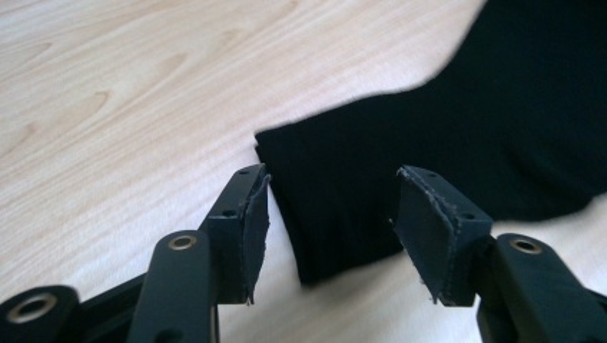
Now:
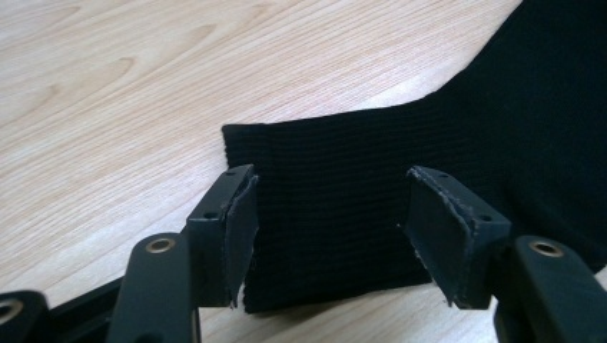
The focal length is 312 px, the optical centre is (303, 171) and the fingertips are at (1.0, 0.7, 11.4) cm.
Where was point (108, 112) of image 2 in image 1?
[86, 147]
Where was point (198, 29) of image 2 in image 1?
[170, 59]
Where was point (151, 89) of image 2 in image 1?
[128, 121]
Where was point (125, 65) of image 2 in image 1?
[100, 98]
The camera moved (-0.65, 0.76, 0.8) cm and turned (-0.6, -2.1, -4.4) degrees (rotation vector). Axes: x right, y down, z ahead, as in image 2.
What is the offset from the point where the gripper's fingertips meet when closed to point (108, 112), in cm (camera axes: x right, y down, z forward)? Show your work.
Match in image 1: (86, 147)
Lens distortion: small
Corrected for the turn = (86, 147) rotated by (0.6, 2.1, 4.4) degrees = (105, 129)
Parallax in y = 129 - 112 = 17 px
Pixels from centre = 129 - 171 = -42 px
Depth = (focal length · move down - pixels from centre · move ahead) / parallax = (312 · 0.76 - (-42) · 0.8) / 17 = (237.12 - (-33.6)) / 17 = 270.72 / 17 = 15.9 cm
Right of the camera ≈ -10.1 cm
Down from the camera ≈ -3.1 cm
From the fingertips = (right, down, depth) - fingertips = (-10.1, -3.1, 15.9) - (1.0, 0.7, 11.4) = (-11.1, -3.8, 4.5) cm
Would closing now pinch that exact spot? no
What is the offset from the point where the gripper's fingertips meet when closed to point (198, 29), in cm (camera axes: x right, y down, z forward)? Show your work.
Match in image 1: (170, 59)
Lens distortion: small
Corrected for the turn = (170, 59) rotated by (0.6, 2.1, 4.4) degrees = (192, 48)
Parallax in y = 48 - 29 = 19 px
Pixels from centre = 48 - 171 = -123 px
Depth = (focal length · move down - pixels from centre · move ahead) / parallax = (312 · 0.76 - (-123) · 0.8) / 19 = (237.12 - (-98.4)) / 19 = 335.52 / 19 = 17.7 cm
Right of the camera = (x - centre x) · depth / focal length = (198 - 303) · 17.7 / 312 = -6.0 cm
Down from the camera = (y - centre y) · depth / focal length = (29 - 171) · 17.7 / 312 = -8.1 cm
From the fingertips = (right, down, depth) - fingertips = (-6.0, -8.1, 17.7) - (1.0, 0.7, 11.4) = (-7.0, -8.8, 6.3) cm
Would closing now pinch that exact spot? no
